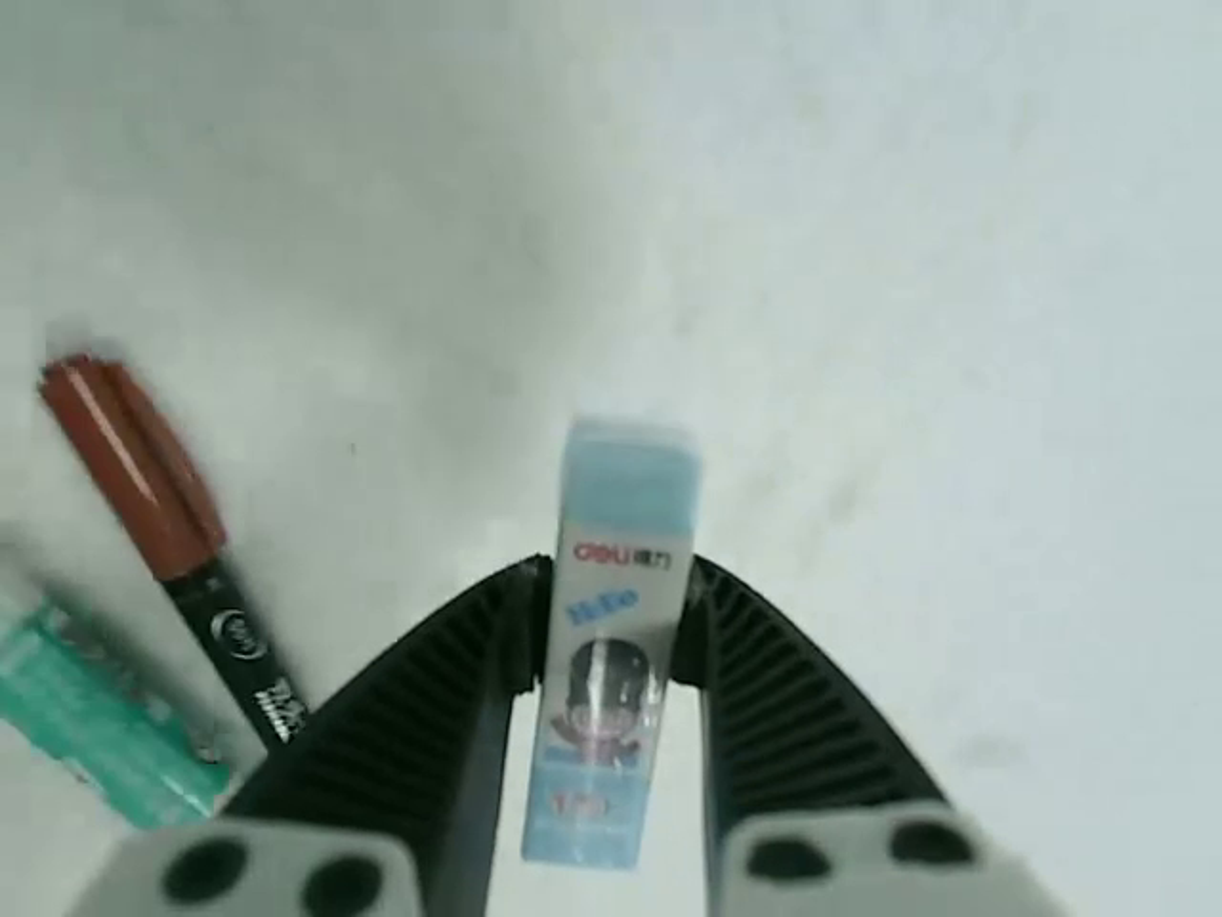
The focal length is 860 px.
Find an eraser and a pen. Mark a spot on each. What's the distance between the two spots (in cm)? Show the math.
Eraser: at (631, 488), depth ≈ 11.8 cm
Pen: at (138, 463), depth ≈ 16.2 cm
Offset in the image plane ≈ 9.2 cm
Depth offset = 16.2 - 11.8 = 4.4 cm
Straight-line distance = sqrt(offset in the image plane^2 + depth offset^2) = sqrt(9.2^2 + 4.4^2) = 10.2 cm
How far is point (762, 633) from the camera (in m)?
0.12
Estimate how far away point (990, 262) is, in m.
0.18
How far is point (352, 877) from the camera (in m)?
0.07
